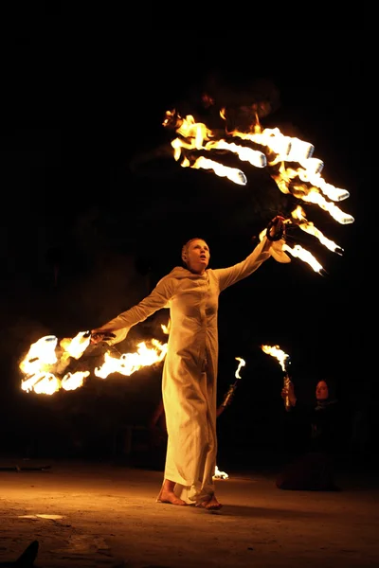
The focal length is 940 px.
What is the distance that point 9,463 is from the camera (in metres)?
12.6

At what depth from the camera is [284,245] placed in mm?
8398

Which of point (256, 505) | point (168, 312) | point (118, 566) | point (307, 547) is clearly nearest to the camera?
point (118, 566)

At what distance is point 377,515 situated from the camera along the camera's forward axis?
24.7ft

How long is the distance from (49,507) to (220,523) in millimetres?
1451

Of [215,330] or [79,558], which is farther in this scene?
[215,330]

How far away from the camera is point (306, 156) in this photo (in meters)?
8.09

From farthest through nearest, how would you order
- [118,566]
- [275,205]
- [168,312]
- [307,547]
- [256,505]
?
[168,312], [275,205], [256,505], [307,547], [118,566]

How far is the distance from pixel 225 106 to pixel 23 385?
131 inches

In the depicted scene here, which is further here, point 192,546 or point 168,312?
point 168,312

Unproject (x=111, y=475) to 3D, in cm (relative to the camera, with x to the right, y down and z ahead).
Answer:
(-92, 225, 1104)

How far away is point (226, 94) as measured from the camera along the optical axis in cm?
1045

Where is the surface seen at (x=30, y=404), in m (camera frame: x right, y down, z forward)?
(-2.79, 2.12, 16.56)

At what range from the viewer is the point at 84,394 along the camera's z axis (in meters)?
16.4

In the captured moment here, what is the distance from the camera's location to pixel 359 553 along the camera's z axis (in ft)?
17.3

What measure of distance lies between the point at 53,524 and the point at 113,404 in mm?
10727

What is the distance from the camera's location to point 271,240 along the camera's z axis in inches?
325

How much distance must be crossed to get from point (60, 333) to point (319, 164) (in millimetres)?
9109

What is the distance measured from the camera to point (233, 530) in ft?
20.0

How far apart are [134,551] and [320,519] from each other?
93.5 inches

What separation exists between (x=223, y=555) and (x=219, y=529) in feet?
3.54

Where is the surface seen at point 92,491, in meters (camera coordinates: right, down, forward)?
(-0.91, 1.94, 8.79)

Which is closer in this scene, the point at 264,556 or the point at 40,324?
the point at 264,556
